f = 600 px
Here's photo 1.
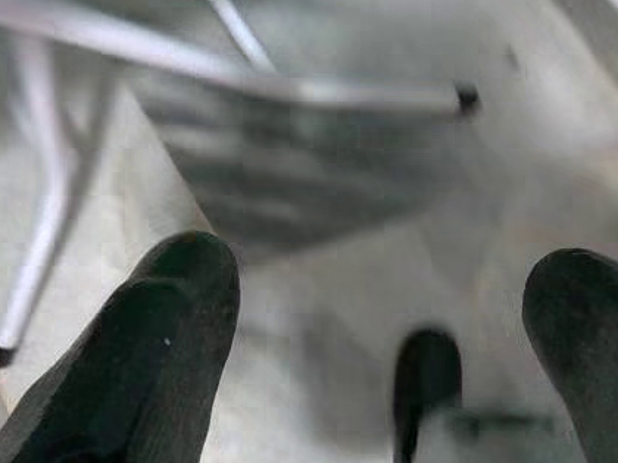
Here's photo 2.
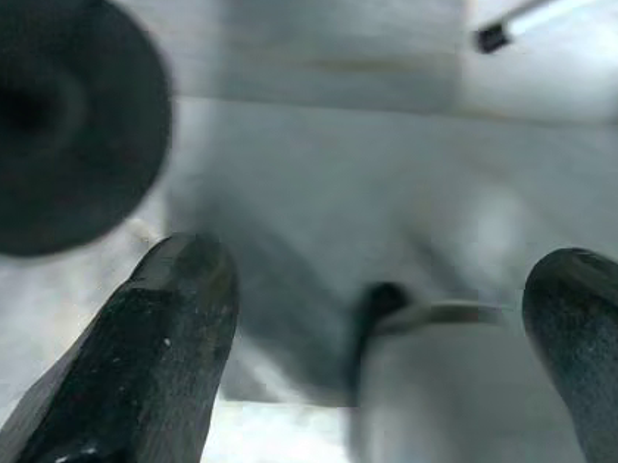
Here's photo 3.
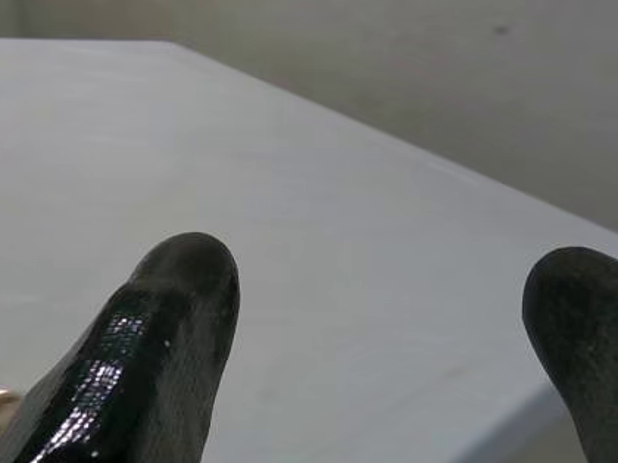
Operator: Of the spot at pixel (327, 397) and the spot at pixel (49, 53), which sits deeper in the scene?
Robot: The spot at pixel (49, 53)
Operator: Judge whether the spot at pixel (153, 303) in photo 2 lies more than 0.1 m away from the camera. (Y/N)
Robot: N
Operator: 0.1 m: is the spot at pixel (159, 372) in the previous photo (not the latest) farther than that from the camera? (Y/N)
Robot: N
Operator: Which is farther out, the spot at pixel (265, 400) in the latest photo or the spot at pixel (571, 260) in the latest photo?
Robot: The spot at pixel (265, 400) in the latest photo
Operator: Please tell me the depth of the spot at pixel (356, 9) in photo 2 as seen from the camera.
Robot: About 0.653 m
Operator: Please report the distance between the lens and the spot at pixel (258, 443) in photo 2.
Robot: About 0.633 m
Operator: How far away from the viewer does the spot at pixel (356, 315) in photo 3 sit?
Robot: About 0.281 m
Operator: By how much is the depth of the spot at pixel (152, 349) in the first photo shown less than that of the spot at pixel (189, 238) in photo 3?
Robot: 0.034 m
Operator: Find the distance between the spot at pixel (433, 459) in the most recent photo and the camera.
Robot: About 0.208 m
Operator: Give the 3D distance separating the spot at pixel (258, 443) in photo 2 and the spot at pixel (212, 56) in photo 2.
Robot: About 0.416 m
